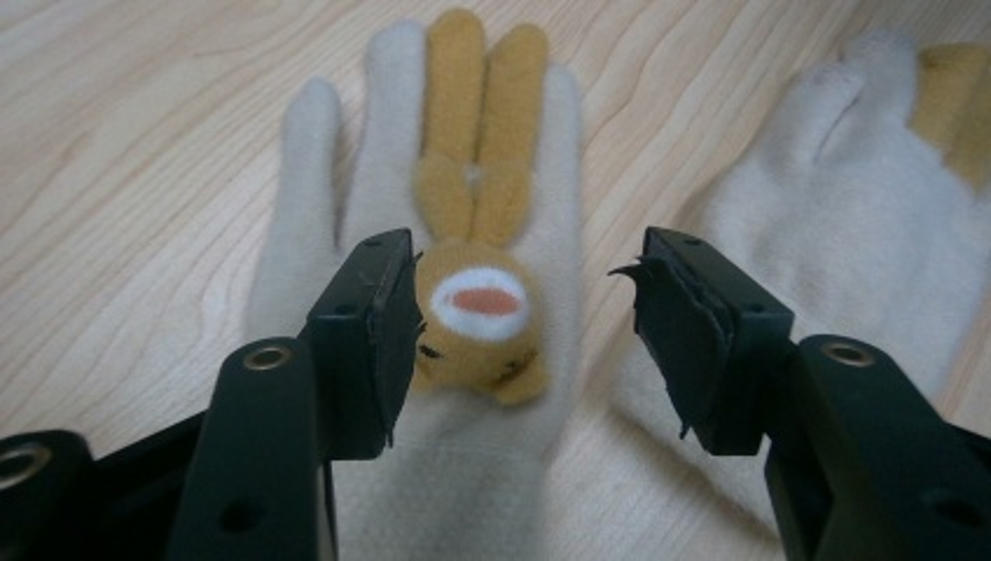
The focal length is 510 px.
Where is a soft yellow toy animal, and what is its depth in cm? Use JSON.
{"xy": [475, 291], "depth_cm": 12.8}
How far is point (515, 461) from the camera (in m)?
0.13
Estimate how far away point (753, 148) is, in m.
0.18
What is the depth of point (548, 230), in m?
0.15
